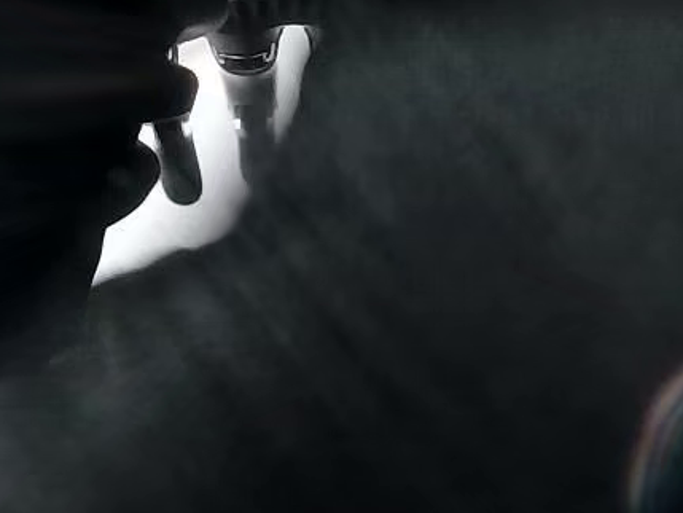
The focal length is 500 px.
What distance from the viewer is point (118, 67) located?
58 mm

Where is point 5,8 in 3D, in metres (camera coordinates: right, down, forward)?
(-0.031, -0.023, 0.045)

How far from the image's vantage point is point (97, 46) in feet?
0.18

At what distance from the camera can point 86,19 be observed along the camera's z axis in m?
0.05

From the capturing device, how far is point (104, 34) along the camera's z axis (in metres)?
0.05

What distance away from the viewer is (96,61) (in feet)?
0.18

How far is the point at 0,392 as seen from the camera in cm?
7.7

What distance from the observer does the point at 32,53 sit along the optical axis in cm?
4.9

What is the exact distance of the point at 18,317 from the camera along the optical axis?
0.224ft

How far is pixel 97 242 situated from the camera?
0.254ft
